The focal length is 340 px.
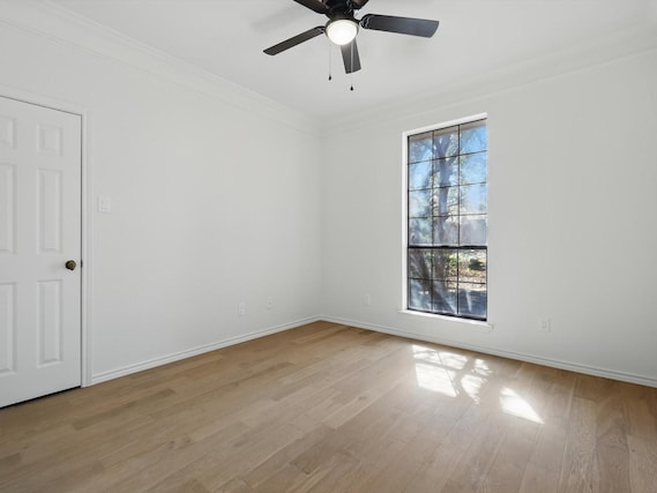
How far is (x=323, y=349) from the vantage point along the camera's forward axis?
3.65 metres

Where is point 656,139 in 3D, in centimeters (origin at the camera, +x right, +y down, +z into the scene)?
(257, -84, 281)

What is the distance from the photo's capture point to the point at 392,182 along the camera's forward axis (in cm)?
429

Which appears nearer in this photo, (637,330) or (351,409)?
(351,409)

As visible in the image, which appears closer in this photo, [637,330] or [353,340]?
[637,330]

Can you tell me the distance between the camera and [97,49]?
8.76ft

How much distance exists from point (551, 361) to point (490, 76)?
9.20 feet

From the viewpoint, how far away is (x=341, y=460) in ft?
5.98

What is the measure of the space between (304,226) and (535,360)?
9.84 feet

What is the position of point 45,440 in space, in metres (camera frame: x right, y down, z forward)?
(-1.64, 1.12, 1.92)

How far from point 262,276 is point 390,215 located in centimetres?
176

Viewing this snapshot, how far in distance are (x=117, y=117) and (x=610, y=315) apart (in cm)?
448

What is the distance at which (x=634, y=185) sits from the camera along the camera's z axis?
289cm

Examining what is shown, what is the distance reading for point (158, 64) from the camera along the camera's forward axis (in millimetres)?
3057

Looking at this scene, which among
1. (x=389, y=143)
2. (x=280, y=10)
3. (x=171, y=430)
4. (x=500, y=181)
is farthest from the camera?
(x=389, y=143)

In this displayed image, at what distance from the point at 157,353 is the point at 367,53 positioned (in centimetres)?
335

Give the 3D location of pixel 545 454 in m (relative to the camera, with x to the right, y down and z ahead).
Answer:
(1.17, 1.13, 1.91)

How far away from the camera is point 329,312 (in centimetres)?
490

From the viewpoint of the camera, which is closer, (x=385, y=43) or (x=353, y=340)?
(x=385, y=43)

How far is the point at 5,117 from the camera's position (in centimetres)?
226

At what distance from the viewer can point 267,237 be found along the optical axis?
4.19 m

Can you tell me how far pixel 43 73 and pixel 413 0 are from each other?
2724mm

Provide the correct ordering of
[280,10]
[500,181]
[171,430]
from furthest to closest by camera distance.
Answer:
1. [500,181]
2. [280,10]
3. [171,430]
